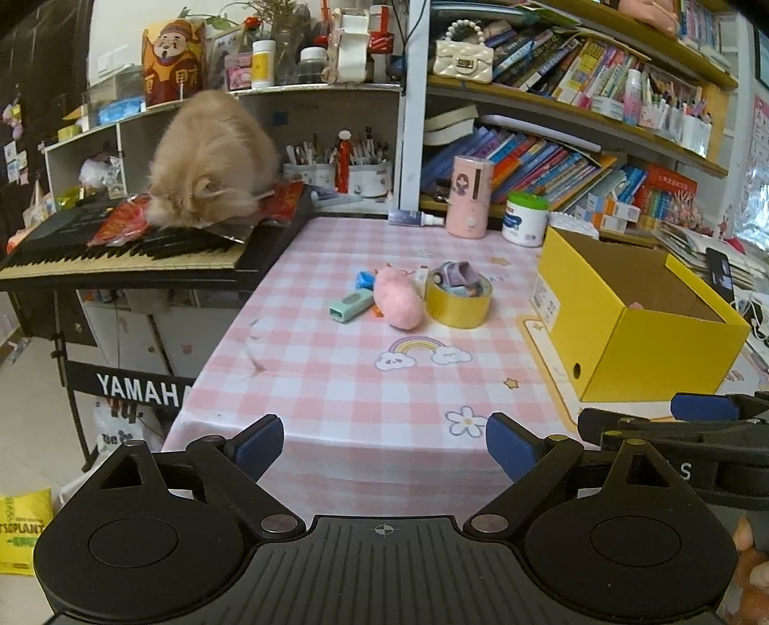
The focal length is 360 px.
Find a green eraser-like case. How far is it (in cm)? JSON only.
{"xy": [351, 306], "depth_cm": 43.7}
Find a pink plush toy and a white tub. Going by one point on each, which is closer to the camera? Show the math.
Pink plush toy: at (397, 303), depth ≈ 41.1 cm
White tub: at (524, 218), depth ≈ 67.5 cm
Depths: 41.1 < 67.5
Closer to the camera: pink plush toy
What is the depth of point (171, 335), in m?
1.091
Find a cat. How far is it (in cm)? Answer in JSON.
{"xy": [211, 158], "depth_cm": 45.2}
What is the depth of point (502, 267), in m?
0.611
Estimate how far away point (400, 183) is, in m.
0.774
